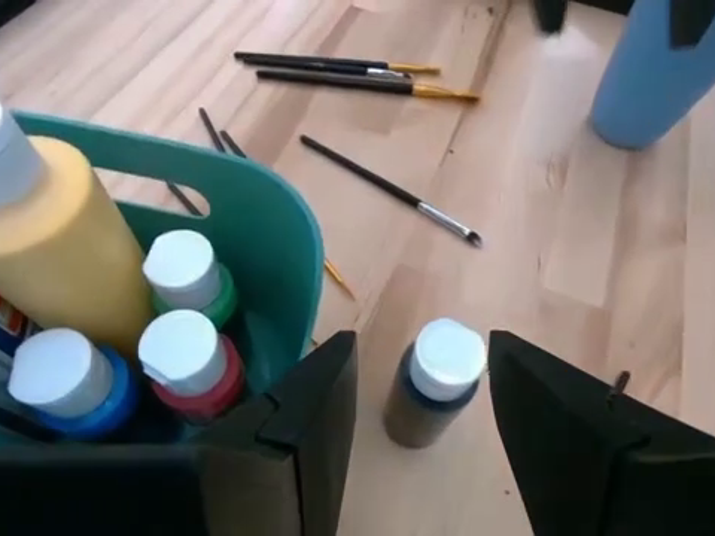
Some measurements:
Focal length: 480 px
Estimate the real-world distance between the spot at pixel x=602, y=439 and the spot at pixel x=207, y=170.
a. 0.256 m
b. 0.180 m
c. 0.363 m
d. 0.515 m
b.
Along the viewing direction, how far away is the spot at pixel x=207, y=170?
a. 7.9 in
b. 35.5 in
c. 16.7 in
a.
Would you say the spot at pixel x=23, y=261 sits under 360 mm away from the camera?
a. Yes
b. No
a.
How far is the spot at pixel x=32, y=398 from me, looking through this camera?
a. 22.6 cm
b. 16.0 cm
b.
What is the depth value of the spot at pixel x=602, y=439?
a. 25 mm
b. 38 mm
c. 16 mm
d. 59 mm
d.
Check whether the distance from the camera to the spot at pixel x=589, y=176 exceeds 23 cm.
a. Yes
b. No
a.
